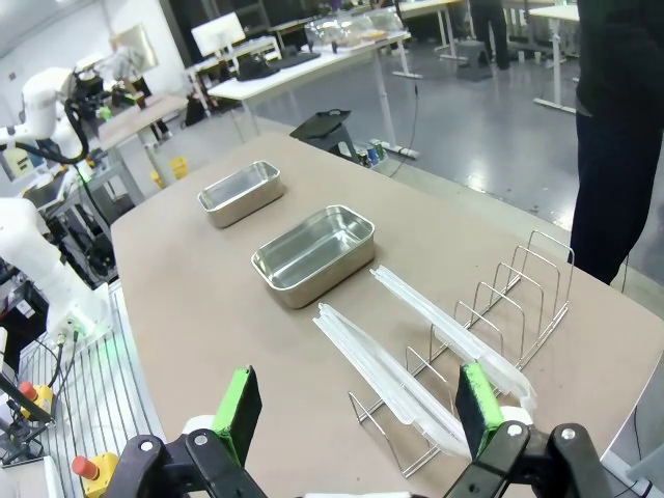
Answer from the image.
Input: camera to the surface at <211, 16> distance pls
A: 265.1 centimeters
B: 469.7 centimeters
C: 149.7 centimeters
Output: B
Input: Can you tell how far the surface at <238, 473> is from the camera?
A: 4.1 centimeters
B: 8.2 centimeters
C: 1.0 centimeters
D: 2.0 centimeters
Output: B
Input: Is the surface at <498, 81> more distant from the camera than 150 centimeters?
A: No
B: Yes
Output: B
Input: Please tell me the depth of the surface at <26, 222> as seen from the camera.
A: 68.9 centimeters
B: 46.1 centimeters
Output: A
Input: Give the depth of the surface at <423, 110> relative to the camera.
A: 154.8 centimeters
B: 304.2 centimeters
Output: B
